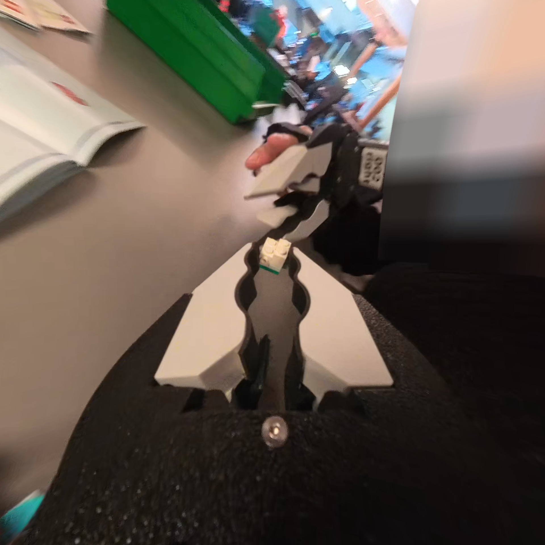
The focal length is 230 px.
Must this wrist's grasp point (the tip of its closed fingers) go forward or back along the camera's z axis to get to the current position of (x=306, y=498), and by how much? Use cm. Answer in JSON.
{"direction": "back", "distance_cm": 11.1}

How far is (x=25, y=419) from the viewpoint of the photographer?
3.81 inches

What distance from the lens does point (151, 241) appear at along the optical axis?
7.22 inches

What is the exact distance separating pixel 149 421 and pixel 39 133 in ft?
0.750

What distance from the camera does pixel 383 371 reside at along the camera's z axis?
0.216ft

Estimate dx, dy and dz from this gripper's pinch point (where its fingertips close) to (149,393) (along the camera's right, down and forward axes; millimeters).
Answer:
(-33, 47, -92)

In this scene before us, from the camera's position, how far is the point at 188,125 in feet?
1.082

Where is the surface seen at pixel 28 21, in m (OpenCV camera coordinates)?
(-0.248, -0.255, 0.232)

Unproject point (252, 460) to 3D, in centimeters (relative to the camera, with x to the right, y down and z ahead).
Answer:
(-0.4, 3.7, 4.5)

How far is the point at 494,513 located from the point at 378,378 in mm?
29

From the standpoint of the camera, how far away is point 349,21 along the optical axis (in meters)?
4.594

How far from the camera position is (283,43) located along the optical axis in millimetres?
3892

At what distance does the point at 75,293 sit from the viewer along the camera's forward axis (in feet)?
0.435

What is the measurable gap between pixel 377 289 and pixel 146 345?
300mm

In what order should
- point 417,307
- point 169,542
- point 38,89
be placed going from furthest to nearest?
point 417,307 → point 38,89 → point 169,542

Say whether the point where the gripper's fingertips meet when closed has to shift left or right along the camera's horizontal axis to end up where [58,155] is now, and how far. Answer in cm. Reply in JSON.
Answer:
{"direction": "left", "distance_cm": 14.9}

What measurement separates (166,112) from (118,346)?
1.059 feet

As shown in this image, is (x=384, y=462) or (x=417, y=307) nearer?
(x=384, y=462)

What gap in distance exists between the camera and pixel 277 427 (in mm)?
52

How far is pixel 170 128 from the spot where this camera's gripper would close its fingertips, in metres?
0.260

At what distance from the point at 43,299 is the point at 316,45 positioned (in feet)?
20.005

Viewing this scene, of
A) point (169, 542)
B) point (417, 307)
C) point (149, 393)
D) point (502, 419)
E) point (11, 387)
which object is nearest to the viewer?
point (169, 542)

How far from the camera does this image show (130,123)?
24.0 centimetres

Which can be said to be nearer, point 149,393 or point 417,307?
point 149,393

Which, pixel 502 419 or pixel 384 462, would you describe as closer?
pixel 384 462

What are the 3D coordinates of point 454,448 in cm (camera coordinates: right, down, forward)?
(4.0, 3.9, 5.0)

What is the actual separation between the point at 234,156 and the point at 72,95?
20.7 centimetres
